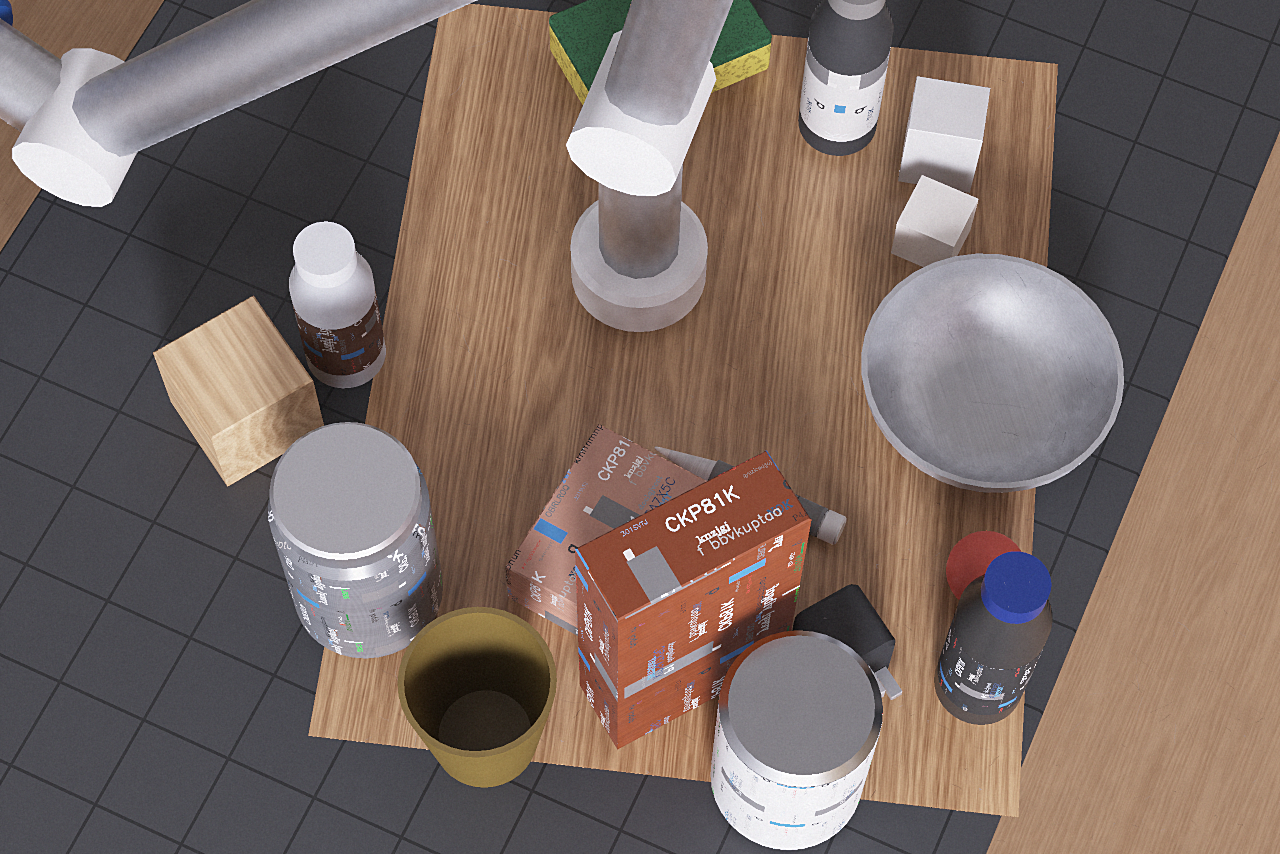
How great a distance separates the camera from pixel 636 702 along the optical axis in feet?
3.85

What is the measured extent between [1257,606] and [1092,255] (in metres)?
1.01

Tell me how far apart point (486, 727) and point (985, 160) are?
0.42 m

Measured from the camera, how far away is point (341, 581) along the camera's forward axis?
114.4cm

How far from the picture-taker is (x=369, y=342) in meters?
1.28

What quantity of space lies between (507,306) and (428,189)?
8.5cm

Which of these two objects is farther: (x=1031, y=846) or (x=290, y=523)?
(x=1031, y=846)

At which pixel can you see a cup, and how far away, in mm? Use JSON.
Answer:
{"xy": [478, 693], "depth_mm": 1231}

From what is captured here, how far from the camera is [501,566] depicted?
1264 millimetres

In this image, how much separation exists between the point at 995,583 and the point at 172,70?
0.46 metres

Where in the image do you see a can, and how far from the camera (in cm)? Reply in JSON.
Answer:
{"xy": [794, 739], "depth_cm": 111.1}

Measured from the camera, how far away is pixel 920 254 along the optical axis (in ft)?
4.37

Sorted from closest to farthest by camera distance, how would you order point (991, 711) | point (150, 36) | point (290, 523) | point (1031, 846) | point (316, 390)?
point (290, 523), point (991, 711), point (316, 390), point (150, 36), point (1031, 846)

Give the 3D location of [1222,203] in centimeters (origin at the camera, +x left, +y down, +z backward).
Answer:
(-31.8, -12.2, -136.0)

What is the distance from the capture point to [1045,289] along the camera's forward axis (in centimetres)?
129.8

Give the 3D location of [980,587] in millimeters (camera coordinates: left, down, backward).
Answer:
(-156, 73, -1139)

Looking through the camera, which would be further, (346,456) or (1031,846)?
(1031,846)

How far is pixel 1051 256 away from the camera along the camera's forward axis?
134.5cm

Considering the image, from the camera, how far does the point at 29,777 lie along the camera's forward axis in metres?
1.21
